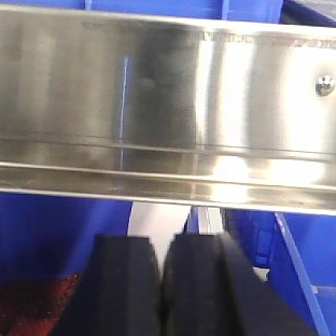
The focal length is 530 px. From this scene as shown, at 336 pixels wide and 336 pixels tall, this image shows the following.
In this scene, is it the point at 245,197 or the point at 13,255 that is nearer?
the point at 245,197

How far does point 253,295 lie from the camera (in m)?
0.09

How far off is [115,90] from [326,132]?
11.1cm

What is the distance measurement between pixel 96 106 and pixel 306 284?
25.56 inches

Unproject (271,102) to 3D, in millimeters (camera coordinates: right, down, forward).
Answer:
(53, -33, 270)

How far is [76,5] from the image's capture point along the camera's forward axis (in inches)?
10.53

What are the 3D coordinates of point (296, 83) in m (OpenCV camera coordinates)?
(0.064, -0.042, 0.266)

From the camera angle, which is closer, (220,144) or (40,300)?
(220,144)

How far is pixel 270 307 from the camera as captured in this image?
8.8 centimetres

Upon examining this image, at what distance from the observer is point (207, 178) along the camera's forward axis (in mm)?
292

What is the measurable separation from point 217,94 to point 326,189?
0.269 feet

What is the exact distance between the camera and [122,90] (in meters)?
0.27

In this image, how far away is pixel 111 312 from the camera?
88mm

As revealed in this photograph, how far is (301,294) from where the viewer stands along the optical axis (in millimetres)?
841

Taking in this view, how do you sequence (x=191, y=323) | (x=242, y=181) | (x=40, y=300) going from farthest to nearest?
(x=40, y=300) > (x=242, y=181) > (x=191, y=323)

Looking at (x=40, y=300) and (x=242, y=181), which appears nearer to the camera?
(x=242, y=181)

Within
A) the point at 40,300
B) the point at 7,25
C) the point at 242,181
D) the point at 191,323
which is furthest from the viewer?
the point at 40,300

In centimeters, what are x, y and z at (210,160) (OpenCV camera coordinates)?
(2.3, -0.4, 28.6)

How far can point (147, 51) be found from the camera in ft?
0.85

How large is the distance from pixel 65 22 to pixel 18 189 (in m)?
0.09

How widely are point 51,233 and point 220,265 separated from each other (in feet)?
2.74

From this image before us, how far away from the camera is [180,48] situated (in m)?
0.26

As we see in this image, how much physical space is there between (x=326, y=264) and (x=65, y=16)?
0.81m
